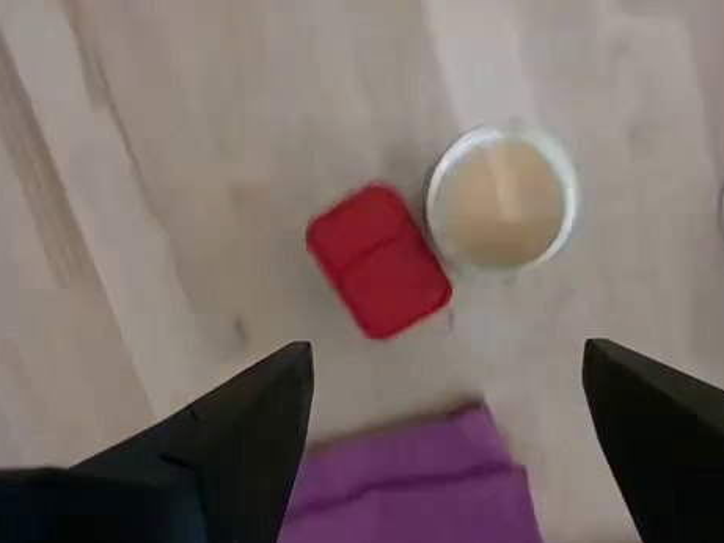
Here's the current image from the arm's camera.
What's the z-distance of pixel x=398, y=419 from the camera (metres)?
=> Approx. 0.325 metres.
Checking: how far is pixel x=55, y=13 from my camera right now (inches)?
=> Approx. 11.8 inches.
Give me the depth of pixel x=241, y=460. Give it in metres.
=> Approx. 0.070 metres.
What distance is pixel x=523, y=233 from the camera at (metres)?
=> Approx. 0.192 metres.
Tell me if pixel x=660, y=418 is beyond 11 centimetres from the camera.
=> No.
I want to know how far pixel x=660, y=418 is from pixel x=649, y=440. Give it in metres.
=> Approx. 0.005 metres.
